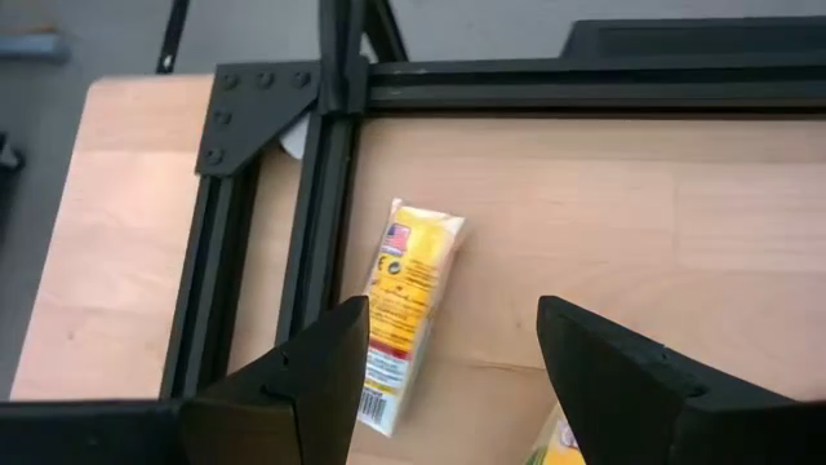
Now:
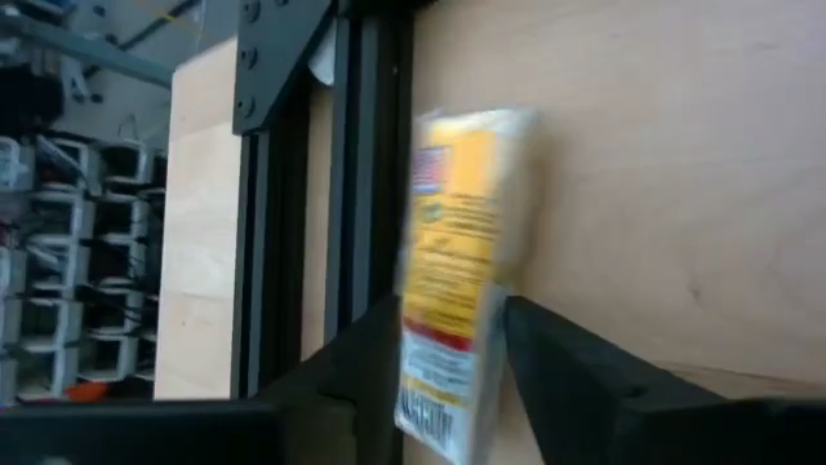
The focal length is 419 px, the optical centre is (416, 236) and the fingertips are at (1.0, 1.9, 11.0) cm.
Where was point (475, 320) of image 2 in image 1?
[413, 340]
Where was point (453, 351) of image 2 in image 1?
[394, 359]
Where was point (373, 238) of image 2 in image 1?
[324, 276]
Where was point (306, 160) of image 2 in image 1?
[252, 208]
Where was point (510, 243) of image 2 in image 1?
[438, 295]
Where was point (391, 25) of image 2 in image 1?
[352, 129]
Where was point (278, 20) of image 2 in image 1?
[257, 98]
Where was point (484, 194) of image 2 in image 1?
[430, 263]
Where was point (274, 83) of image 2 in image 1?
[247, 144]
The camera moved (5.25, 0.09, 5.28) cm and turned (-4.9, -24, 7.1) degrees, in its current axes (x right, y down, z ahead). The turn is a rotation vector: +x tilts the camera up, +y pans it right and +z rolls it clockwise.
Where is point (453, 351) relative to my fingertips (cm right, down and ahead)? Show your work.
Same point in image 1: (394, 359)
Lens distortion: small
With the camera's turn undone = (394, 359) rotated by (4.9, 24, -7.1) degrees = (590, 319)
Shift in x = 590 - 453 = 137 px
Pixels from centre = 590 - 416 = 174 px
Depth = (focal length * move right - pixels from centre * move ahead) / shift = (419 * 5.25 - 174 * 5.28) / 137 = (2199.75 - 918.72) / 137 = 1281.03 / 137 = 9.4 cm
Right of the camera = (x - centre x) * depth / focal length = (453 - 416) * 9.4 / 419 = 0.8 cm
Down from the camera = (y - centre y) * depth / focal length = (351 - 236) * 9.4 / 419 = 2.6 cm
Offset = (right, down, depth) - fingertips = (0.8, 2.6, 9.4) - (1.0, 1.9, 11.0) = (-0.2, 0.7, -1.6) cm
Between the fingers? yes
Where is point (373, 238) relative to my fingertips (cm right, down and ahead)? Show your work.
Same point in image 1: (324, 276)
Lens distortion: small
With the camera's turn undone = (324, 276) rotated by (4.9, 24, -7.1) degrees = (505, 240)
Shift in x = 505 - 373 = 132 px
Pixels from centre = 505 - 416 = 89 px
Depth = (focal length * move right - pixels from centre * move ahead) / shift = (419 * 5.25 - 89 * 5.28) / 132 = (2199.75 - 469.92) / 132 = 1729.83 / 132 = 13.1 cm
Right of the camera = (x - centre x) * depth / focal length = (373 - 416) * 13.1 / 419 = -1.3 cm
Down from the camera = (y - centre y) * depth / focal length = (238 - 236) * 13.1 / 419 = 0.1 cm
Offset = (right, down, depth) - fingertips = (-1.3, 0.1, 13.1) - (1.0, 1.9, 11.0) = (-2.3, -1.8, 2.1) cm
Between the fingers? no
